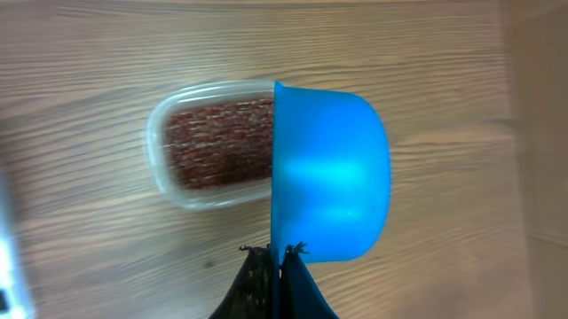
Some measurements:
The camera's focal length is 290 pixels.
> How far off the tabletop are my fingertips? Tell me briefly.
I'd estimate 26.6 centimetres.
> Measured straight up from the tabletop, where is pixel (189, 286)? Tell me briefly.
Its height is 0.0 centimetres.
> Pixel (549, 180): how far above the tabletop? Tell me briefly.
Its height is 3.7 centimetres.
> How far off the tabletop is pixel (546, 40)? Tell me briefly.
It's 4.8 centimetres up.
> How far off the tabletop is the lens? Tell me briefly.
The camera is at 35.5 centimetres.
